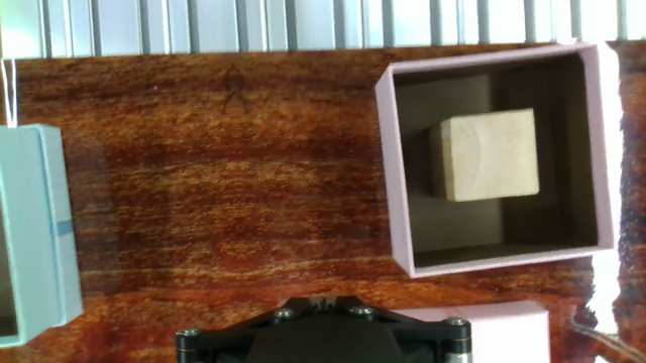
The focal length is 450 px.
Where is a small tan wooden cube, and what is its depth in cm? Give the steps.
Pixel: (489, 154)
Endpoints: (485, 113), (493, 197)
Apparent size = sqrt((493 - 485)**2 + (197 - 113)**2) = 84 px
Actual size ~ 6.0 cm
Depth = focal length * actual size / apparent size = 450 * 6.0 / 84 = 32.1 cm
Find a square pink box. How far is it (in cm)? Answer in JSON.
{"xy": [393, 172], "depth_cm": 34.4}
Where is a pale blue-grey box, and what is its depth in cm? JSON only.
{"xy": [41, 232], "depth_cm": 33.3}
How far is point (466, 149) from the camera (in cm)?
32.4
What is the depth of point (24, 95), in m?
0.372
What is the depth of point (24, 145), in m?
0.325
